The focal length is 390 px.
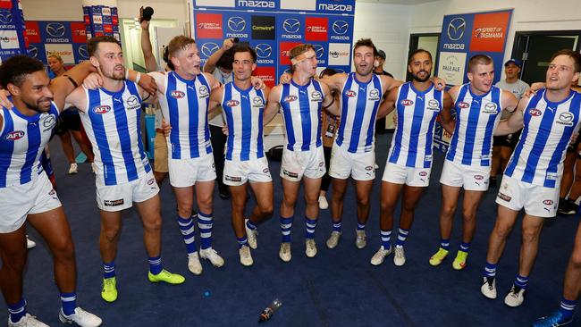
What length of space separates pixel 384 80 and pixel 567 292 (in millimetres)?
2203

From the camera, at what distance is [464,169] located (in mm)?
3375

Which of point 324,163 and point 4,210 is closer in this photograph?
point 4,210

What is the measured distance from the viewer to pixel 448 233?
146 inches

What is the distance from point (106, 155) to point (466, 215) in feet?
9.98

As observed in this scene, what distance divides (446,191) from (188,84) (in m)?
2.45

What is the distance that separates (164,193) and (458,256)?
3894 mm

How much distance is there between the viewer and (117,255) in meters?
3.89

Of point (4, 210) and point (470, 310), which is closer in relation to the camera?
point (4, 210)

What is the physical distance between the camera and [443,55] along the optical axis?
8258mm

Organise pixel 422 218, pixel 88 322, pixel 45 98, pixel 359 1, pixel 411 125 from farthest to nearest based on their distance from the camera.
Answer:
pixel 359 1
pixel 422 218
pixel 411 125
pixel 88 322
pixel 45 98

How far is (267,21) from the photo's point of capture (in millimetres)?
7090

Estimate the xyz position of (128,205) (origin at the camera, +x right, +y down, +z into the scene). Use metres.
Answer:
(-1.23, 0.31, 2.95)

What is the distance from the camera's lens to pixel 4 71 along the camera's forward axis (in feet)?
7.46

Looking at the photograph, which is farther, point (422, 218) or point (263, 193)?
point (422, 218)

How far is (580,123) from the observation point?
9.41ft

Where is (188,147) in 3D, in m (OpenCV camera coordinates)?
(-0.86, -0.13, 3.28)

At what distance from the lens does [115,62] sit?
8.84 ft

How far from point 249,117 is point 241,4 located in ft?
14.0

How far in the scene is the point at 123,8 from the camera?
1320 centimetres

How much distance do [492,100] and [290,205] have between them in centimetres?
198

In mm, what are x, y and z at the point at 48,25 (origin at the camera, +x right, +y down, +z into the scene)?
(-8486, -4847, 13664)

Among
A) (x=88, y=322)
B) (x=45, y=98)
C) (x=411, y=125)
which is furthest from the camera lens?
(x=411, y=125)
